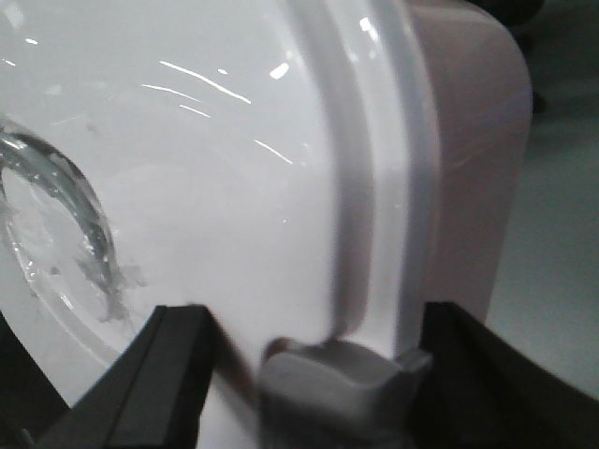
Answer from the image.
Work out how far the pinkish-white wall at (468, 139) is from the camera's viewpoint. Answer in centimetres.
11.1 centimetres

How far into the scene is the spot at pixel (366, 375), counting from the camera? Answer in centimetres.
8.4 centimetres

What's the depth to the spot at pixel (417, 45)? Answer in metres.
0.086 metres

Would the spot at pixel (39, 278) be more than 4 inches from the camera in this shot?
Yes

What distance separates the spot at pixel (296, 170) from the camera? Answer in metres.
0.087 metres

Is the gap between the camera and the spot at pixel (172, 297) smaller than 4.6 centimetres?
No

